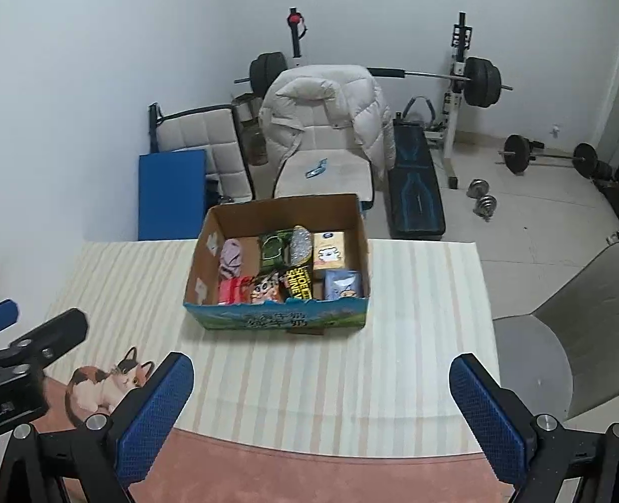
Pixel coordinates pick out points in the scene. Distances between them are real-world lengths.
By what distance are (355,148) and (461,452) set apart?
4.238 ft

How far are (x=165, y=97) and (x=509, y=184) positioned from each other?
2.128 meters

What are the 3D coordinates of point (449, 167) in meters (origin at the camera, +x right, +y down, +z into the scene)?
(0.925, -0.574, 1.860)

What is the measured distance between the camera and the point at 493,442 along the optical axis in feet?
0.221

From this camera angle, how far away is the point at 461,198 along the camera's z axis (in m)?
1.710

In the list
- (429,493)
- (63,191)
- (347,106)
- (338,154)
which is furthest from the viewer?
(338,154)

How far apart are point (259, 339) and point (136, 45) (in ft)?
3.953

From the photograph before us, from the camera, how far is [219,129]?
110.1 centimetres

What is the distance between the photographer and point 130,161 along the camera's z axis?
3.360ft

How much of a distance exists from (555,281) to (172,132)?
200.2cm

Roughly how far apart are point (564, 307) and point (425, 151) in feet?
4.290

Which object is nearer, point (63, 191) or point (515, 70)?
point (63, 191)

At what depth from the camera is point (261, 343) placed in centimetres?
56.3

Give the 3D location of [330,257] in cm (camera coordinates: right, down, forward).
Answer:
(4.1, 1.1, 60.1)

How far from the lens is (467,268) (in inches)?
23.85

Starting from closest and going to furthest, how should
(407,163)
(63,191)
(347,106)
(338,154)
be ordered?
(63,191) < (347,106) < (338,154) < (407,163)

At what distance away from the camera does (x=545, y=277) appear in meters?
1.294

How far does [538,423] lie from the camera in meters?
0.059

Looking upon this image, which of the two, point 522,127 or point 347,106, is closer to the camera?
point 347,106

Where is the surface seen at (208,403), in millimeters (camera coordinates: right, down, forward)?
(-187, 276, 494)

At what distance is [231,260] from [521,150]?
81.18 inches

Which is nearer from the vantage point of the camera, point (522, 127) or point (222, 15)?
point (222, 15)

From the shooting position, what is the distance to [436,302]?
0.571m
